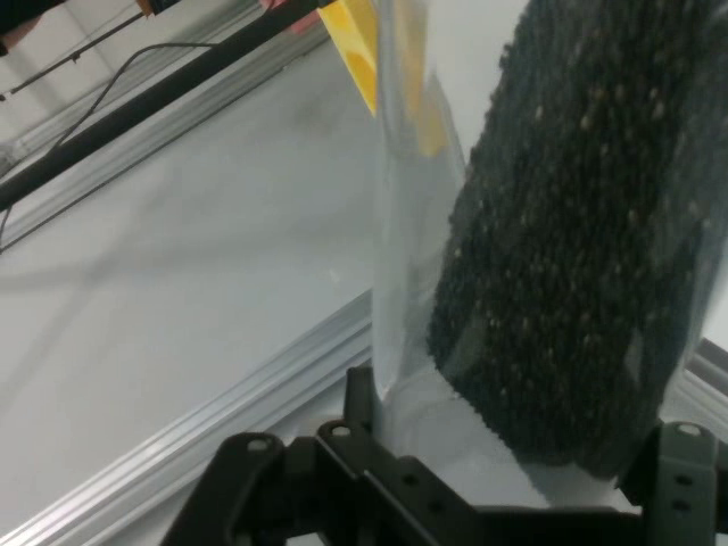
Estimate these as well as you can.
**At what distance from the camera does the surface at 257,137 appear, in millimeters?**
1917 millimeters.

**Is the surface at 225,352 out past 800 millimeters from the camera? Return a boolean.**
True

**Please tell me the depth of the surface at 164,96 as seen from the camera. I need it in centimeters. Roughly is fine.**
67 centimeters.

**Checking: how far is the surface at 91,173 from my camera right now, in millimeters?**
2320 millimeters.

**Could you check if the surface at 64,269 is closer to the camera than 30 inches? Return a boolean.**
False

